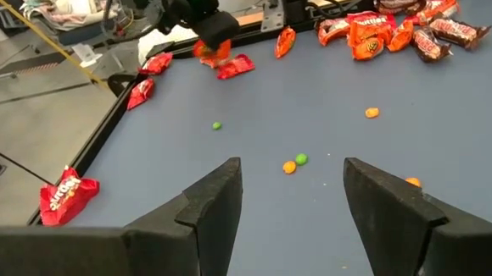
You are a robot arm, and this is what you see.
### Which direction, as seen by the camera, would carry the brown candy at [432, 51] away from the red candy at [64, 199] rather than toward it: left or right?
right

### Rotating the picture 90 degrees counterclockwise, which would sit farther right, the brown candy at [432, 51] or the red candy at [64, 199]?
the red candy

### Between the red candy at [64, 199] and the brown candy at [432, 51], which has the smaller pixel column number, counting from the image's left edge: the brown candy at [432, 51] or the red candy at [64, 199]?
the red candy

